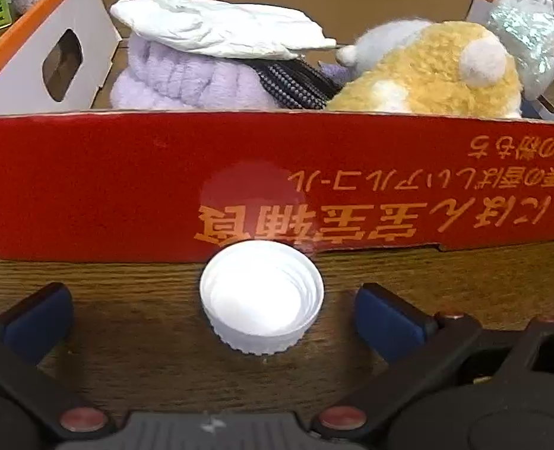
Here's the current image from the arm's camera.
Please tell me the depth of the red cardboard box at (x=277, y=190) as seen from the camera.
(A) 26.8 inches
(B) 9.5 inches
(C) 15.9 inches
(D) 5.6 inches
D
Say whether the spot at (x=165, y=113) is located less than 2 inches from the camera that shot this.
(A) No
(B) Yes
A
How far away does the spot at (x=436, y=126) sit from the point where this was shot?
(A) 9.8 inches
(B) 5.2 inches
B
